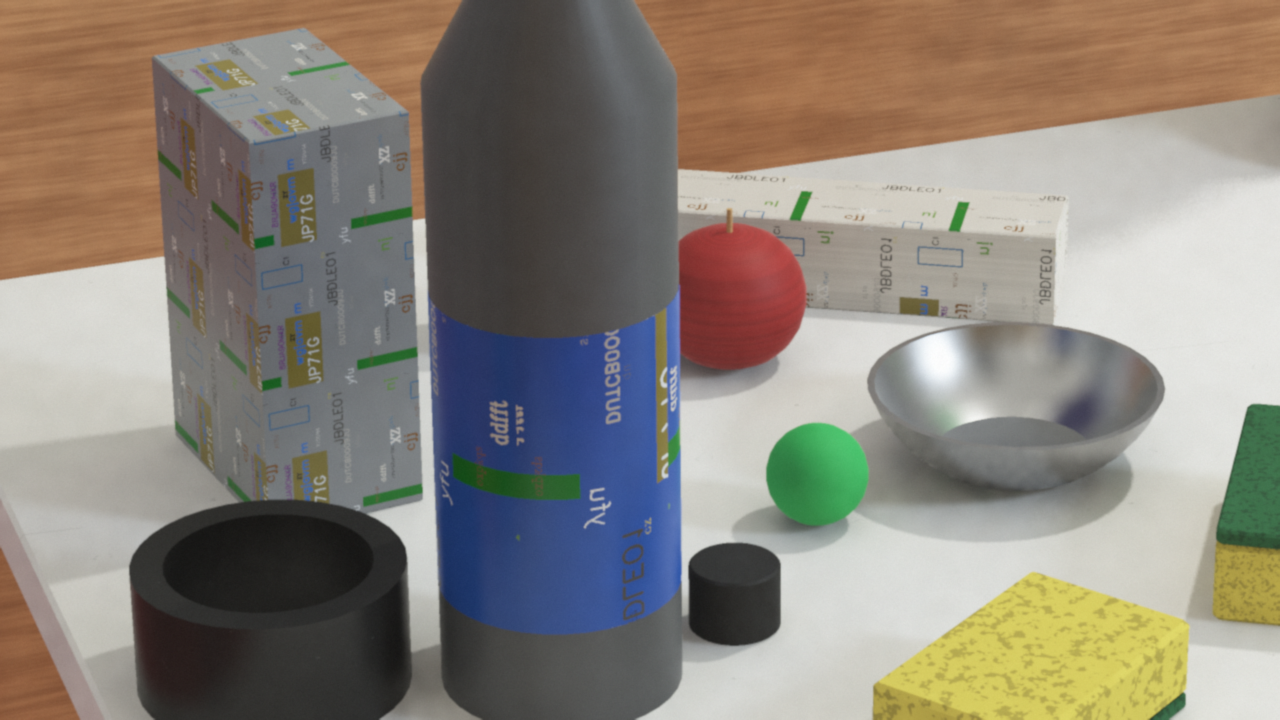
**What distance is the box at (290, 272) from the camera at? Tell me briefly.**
Around 1.68 meters.

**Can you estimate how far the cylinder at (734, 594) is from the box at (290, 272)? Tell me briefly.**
Just about 0.21 meters.

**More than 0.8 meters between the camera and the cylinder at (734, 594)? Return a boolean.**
true

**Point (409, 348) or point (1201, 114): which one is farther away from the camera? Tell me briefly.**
The farther one is point (1201, 114).

